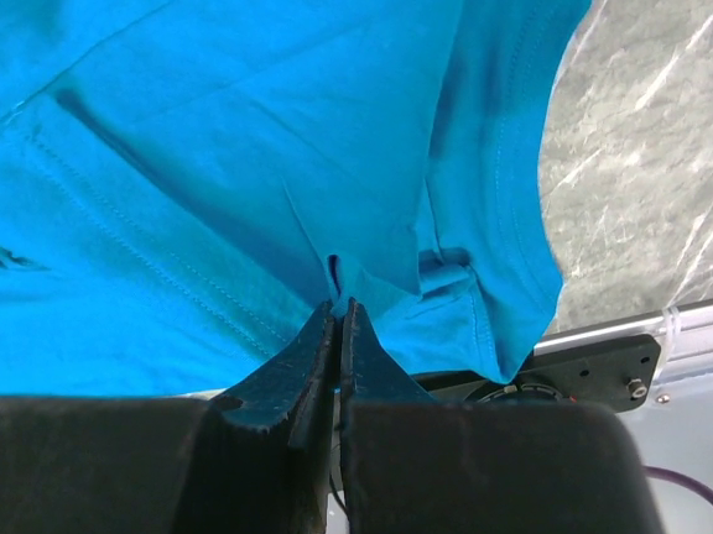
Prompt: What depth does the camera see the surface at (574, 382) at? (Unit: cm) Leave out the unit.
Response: 32.0

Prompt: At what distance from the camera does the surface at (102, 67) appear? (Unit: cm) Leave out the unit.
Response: 17.9

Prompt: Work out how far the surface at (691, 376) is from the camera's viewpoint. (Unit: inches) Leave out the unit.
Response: 13.5

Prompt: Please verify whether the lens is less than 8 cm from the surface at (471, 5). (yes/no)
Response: no

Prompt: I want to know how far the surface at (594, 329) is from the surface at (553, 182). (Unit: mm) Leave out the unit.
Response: 118

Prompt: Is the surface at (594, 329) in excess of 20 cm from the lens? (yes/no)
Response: yes

